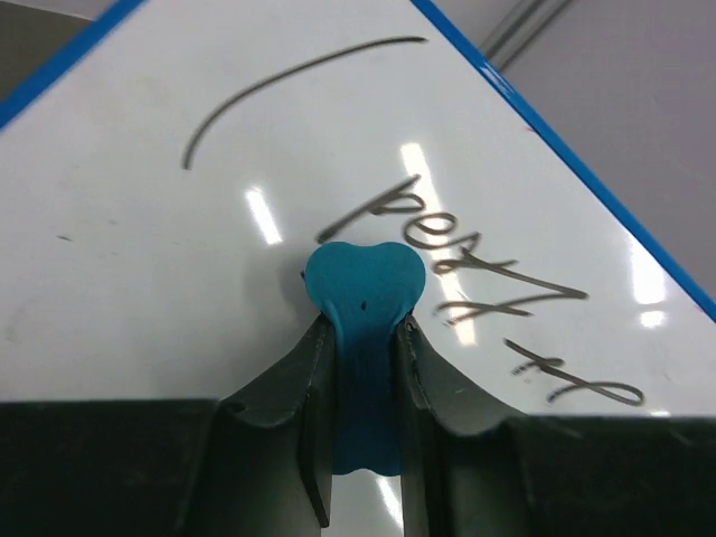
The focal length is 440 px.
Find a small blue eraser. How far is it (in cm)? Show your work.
Pixel: (364, 288)
Endpoints: (361, 467), (365, 247)
Apparent span = sqrt((365 - 361)^2 + (467 - 247)^2) = 220 px
Actual span: about 6.7 cm
Distance = focal length * actual span / apparent span = 440 * 6.7 / 220 = 13.4 cm
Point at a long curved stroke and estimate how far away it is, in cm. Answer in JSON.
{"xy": [235, 100], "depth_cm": 15.1}
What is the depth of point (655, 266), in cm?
18.2
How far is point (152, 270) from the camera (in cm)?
14.6
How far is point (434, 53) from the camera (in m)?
0.164
